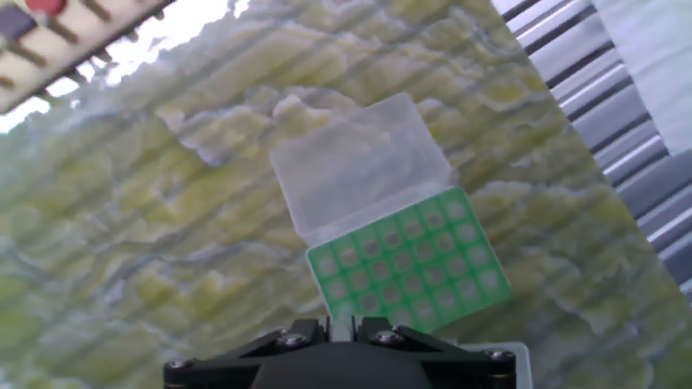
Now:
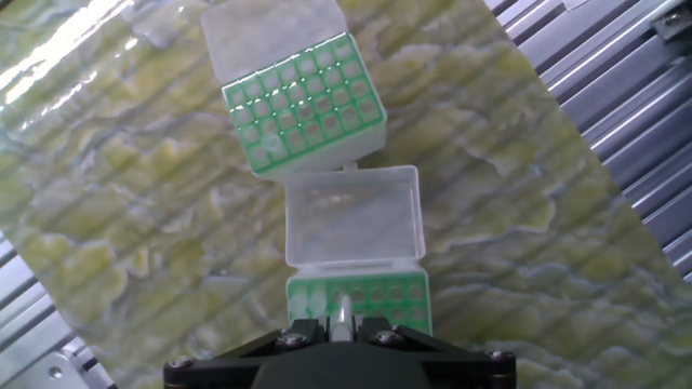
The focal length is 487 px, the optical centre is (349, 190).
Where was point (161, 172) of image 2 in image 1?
[201, 309]
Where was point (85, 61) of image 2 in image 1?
[119, 173]
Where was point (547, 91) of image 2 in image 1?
[647, 242]
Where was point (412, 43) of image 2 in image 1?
[499, 179]
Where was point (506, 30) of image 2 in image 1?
[604, 172]
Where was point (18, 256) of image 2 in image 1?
out of view
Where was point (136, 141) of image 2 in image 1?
[174, 272]
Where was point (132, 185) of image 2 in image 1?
[164, 323]
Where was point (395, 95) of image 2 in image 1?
hidden
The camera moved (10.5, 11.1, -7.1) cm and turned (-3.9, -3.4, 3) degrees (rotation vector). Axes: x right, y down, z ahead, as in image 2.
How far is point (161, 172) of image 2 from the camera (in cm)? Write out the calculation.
In image 1: (201, 309)
Lens distortion: small
With the camera's turn undone = (201, 309) rotated by (3.9, 3.4, -3) degrees = (239, 279)
Parallax in y = 279 − 172 = 107 px
Pixels from centre = 279 − 190 = 89 px
Depth = (focal length × move down − pixels from centre × move ahead) ÷ parallax = (487 × 11.1 − 89 × (-7.1)) ÷ 107 = (5405.7 − (-631.9)) ÷ 107 = 6037.6 ÷ 107 = 56.4 cm
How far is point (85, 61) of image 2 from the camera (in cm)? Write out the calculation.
In image 1: (119, 173)
Lens distortion: small
With the camera's turn undone = (119, 173) rotated by (3.9, 3.4, -3) degrees = (151, 152)
Parallax in y = 152 − 61 = 91 px
Pixels from centre = 152 − 190 = -38 px
Depth = (focal length × move down − pixels from centre × move ahead) ÷ parallax = (487 × 11.1 − (-38) × (-7.1)) ÷ 91 = (5405.7 − 269.8) ÷ 91 = 5135.9 ÷ 91 = 56.4 cm
